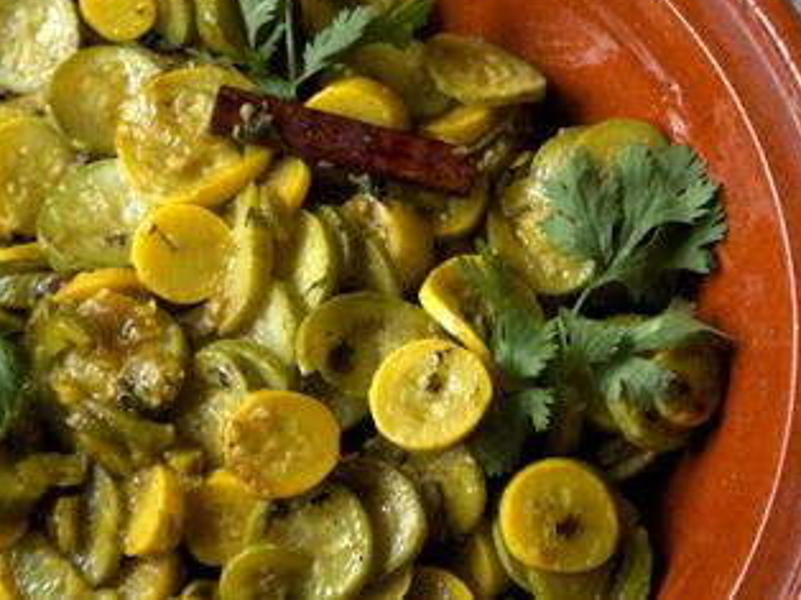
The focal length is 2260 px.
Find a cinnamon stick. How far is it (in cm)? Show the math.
Pixel: (340, 141)
Endpoints: (215, 108), (475, 177)
Size in the image = sqrt((475 - 215)**2 + (177 - 108)**2) = 269 px
True size ~ 6.5 cm
Depth = focal length * true size / size in the image = 2260 * 6.5 / 269 = 54.6 cm
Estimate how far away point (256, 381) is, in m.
0.528
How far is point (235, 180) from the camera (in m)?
0.545
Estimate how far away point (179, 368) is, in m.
0.530
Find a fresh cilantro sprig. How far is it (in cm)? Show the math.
Pixel: (626, 254)
Endpoints: (488, 473), (690, 149)
Size in the image = sqrt((690 - 488)**2 + (473 - 149)**2) = 382 px
True size ~ 9.0 cm
Depth = focal length * true size / size in the image = 2260 * 9.0 / 382 = 53.2 cm
